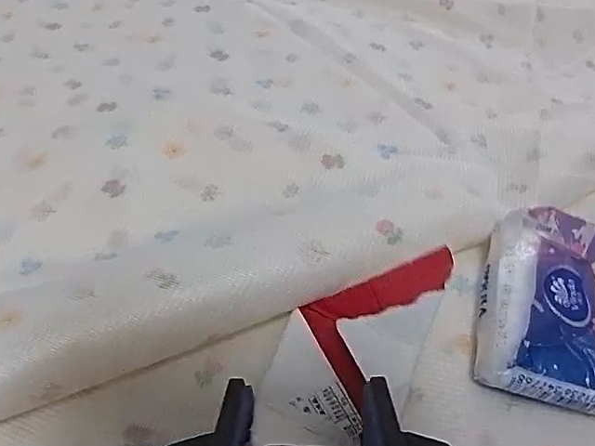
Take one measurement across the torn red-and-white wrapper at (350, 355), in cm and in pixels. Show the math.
Actual size ≈ 3.5 cm
Endpoints: (284, 332), (410, 377)
Size in pixels = √((410 − 284)² + (377 − 332)²) = 134 px
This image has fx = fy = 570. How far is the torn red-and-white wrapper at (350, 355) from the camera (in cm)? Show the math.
Distance from the camera = focal length × actual size / size in pixels = 570 × 3.5 / 134 = 14.9 cm
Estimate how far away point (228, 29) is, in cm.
24.7
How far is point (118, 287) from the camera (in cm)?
13.9
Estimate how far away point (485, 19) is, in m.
0.266
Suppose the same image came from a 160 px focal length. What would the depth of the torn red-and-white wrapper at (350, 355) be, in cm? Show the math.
Distance from the camera = focal length × actual size / size in pixels = 160 × 3.5 / 134 = 4.2 cm
